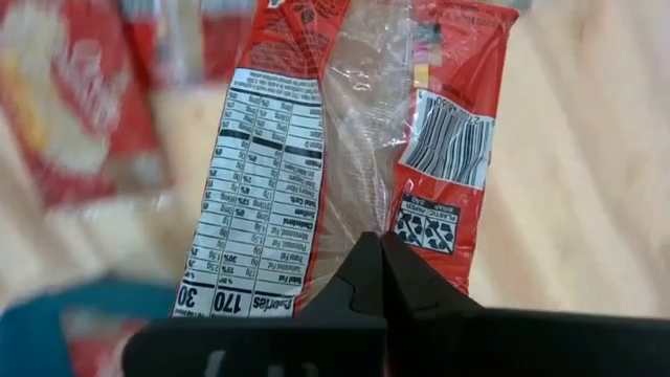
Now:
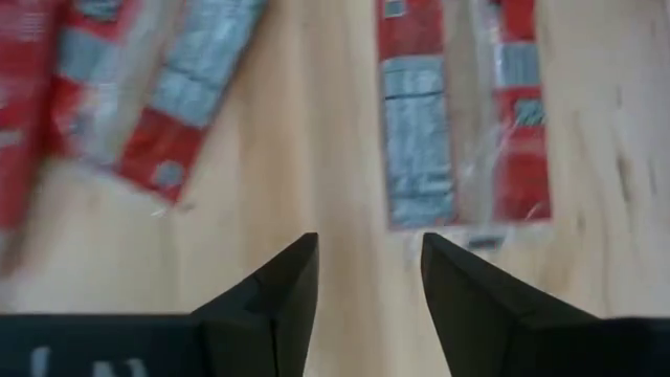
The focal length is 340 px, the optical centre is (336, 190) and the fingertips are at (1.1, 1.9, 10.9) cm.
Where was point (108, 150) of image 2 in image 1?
[192, 65]
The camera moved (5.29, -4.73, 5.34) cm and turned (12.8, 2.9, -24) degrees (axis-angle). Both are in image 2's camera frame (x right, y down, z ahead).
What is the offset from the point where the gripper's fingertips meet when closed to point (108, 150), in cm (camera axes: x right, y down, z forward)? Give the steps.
In image 1: (192, 65)
Lens distortion: small
Without the rotation = (192, 65) rotated by (-12.8, -2.9, 24) degrees = (228, 95)
Parallax in x = 228 − 108 = 120 px
Pixels from centre = 228 − 336 = -108 px
Depth = (focal length × move right − pixels from centre × move ahead) ÷ parallax = (340 × 5.29 − (-108) × 5.34) ÷ 120 = (1798.6 − (-576.72)) ÷ 120 = 2375.32 ÷ 120 = 19.8 cm
Right of the camera = (x − centre x) × depth ÷ focal length = (108 − 336) × 19.8 ÷ 340 = -13.3 cm
Down from the camera = (y − centre y) × depth ÷ focal length = (150 − 190) × 19.8 ÷ 340 = -2.3 cm
From the fingertips = (right, down, depth) − fingertips = (-13.3, -2.3, 19.8) − (1.1, 1.9, 10.9) = (-14.4, -4.2, 8.9) cm
If I closed now, would that point be between the fingertips? no
